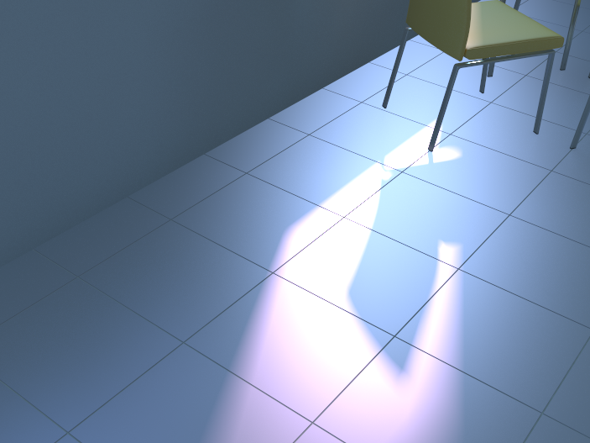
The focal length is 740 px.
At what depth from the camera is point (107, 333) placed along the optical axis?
1.82 metres

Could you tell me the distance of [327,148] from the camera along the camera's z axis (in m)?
2.62

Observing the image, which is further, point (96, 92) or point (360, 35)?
point (360, 35)

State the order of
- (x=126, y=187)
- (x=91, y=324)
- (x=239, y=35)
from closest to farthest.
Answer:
(x=91, y=324) < (x=126, y=187) < (x=239, y=35)

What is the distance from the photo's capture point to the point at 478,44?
2.48m

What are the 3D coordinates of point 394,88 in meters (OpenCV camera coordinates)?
(0.41, -0.54, 3.05)

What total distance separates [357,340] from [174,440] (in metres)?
0.52

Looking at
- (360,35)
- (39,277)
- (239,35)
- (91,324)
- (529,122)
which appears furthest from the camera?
(360,35)

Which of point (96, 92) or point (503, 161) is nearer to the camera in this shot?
point (96, 92)

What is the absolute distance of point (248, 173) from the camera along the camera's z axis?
2.46 metres

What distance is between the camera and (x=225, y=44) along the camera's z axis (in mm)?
2419

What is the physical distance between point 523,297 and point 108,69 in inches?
50.8

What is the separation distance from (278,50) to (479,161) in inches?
32.0

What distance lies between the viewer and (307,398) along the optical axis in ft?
5.52

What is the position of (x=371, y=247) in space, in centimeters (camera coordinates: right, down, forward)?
(22, 8, 216)

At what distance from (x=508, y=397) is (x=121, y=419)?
88cm

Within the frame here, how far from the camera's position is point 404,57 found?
131 inches

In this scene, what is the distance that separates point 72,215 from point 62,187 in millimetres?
106

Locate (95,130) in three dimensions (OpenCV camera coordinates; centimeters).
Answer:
(-56, -26, 210)

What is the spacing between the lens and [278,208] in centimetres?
230

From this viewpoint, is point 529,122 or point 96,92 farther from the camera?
point 529,122

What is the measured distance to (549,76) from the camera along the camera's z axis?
104 inches

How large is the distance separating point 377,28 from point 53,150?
1688mm
